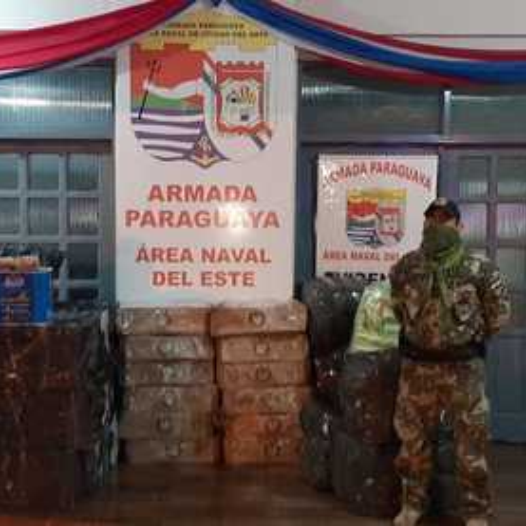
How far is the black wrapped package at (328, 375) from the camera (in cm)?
478.5
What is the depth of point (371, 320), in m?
4.570
